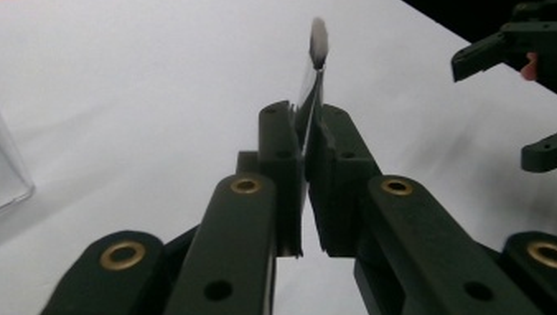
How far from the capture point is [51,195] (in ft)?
0.72

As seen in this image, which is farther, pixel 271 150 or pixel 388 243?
pixel 271 150

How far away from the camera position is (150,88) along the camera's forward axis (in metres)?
0.30

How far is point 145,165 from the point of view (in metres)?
0.25

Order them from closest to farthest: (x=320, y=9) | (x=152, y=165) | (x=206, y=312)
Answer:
(x=206, y=312) → (x=152, y=165) → (x=320, y=9)

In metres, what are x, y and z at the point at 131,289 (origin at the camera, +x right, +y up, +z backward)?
(-0.023, -0.021, -0.055)

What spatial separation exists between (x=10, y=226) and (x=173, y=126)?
0.401 ft

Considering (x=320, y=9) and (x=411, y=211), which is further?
(x=320, y=9)

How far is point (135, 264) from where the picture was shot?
0.06m

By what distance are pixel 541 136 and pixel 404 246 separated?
0.43m

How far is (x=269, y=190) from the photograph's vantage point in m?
0.08

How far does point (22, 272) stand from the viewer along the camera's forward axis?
188mm

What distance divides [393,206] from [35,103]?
27.8 centimetres

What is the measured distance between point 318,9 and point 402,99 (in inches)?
6.66

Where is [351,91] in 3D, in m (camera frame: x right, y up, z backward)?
(0.074, 0.066, -0.362)

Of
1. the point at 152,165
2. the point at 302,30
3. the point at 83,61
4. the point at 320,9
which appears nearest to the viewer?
the point at 152,165

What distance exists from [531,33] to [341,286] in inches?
8.68

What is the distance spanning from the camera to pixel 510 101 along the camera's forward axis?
427 millimetres

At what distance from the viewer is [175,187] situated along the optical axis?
0.801ft

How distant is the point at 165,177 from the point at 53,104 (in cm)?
10.3

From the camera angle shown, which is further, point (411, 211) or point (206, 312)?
point (411, 211)

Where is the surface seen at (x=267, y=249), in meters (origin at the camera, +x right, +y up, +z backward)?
(-0.002, -0.016, -0.062)

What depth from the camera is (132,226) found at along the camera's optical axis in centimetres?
21.9
